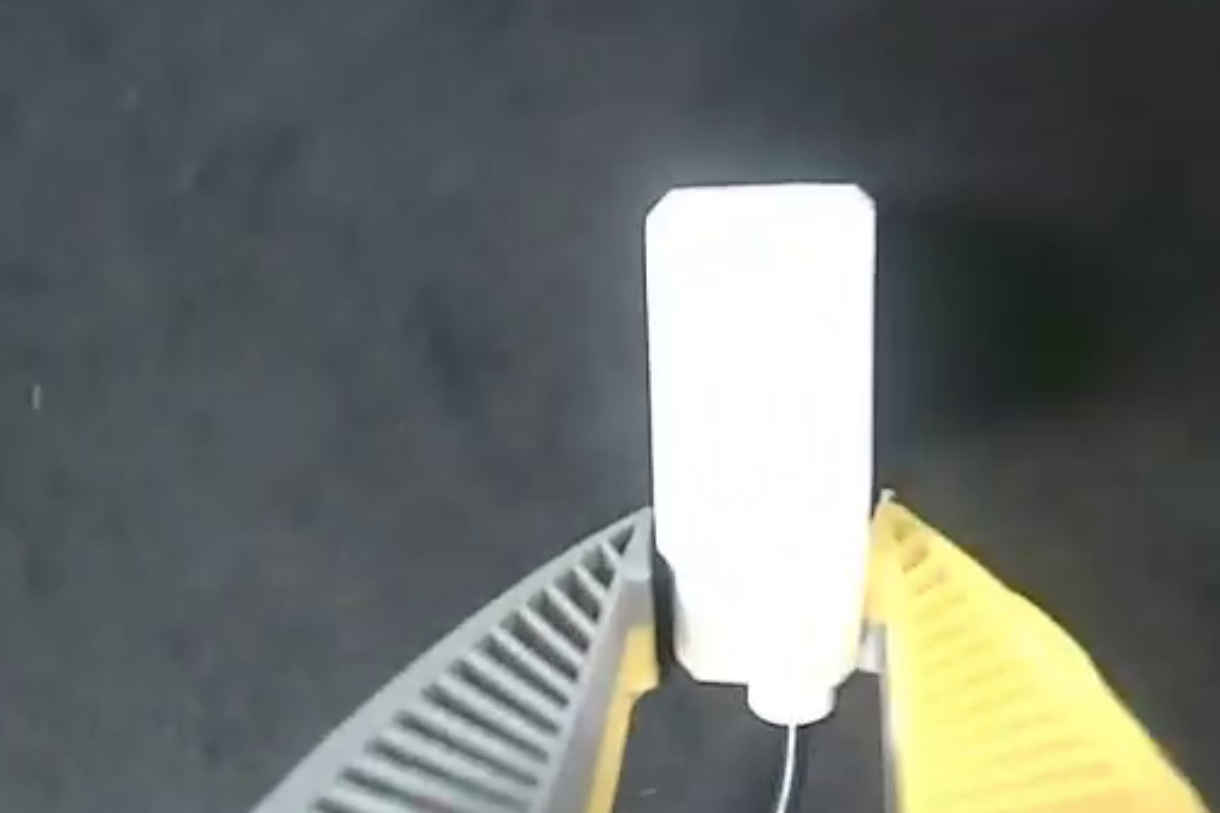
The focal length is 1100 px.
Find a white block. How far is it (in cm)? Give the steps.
Pixel: (763, 414)
Edges: (671, 577), (865, 577)
Apparent span = 865 − 671 = 194 px
Real span ≈ 2.0 cm
Depth = focal length × real span / apparent span = 1100 × 2.0 / 194 = 11.3 cm
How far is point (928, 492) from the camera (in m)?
0.14
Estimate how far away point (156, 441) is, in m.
0.17
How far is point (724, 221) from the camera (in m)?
0.11
